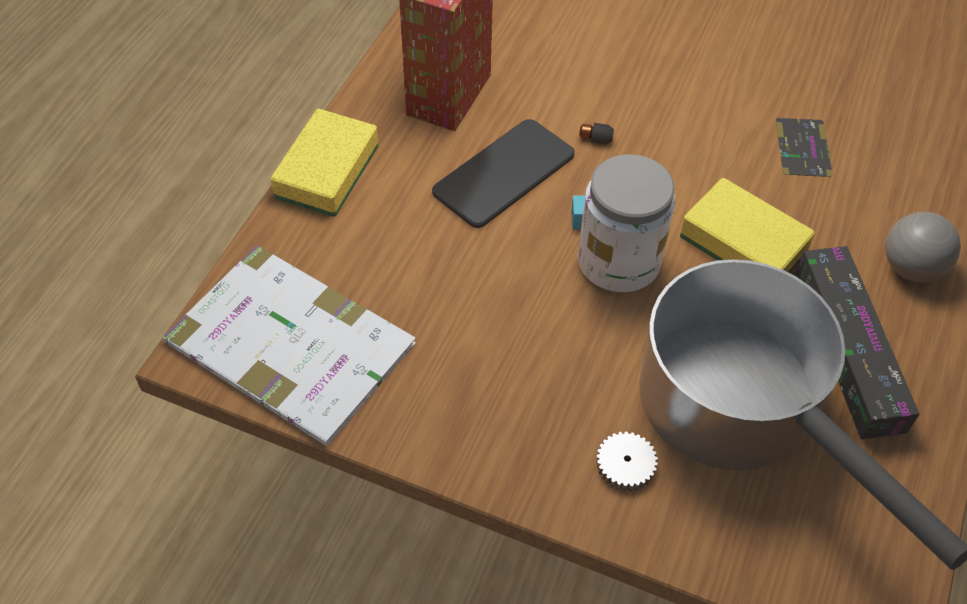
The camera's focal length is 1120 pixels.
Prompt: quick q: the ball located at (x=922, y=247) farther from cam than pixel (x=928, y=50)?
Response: no

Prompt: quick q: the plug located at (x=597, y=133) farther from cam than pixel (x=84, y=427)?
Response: no

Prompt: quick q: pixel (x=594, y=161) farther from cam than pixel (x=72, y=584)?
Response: no

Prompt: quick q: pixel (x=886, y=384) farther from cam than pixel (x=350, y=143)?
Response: no

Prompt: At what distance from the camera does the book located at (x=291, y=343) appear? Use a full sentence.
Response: The distance from the camera to the book located at (x=291, y=343) is 107cm.

